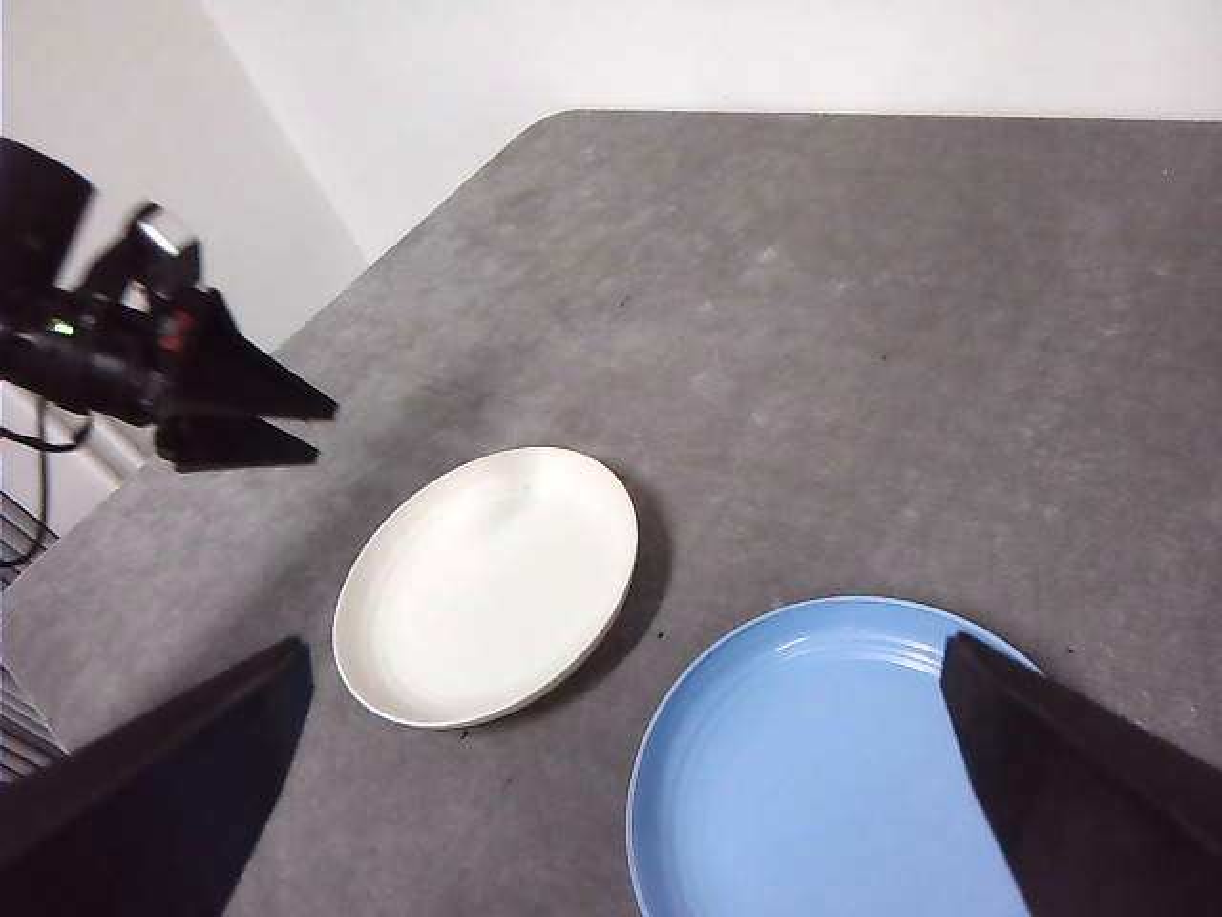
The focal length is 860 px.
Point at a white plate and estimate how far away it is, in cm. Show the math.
Pixel: (489, 583)
Endpoints: (367, 707), (606, 468)
Apparent span = √((606 - 367)² + (707 - 468)²) = 338 px
True span ≈ 20.0 cm
Distance from the camera = focal length · true span / apparent span = 860 · 20.0 / 338 = 50.9 cm
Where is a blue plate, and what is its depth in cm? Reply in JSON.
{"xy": [799, 788], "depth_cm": 39.5}
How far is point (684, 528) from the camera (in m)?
0.527
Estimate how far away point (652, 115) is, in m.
0.927
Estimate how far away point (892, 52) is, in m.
0.736
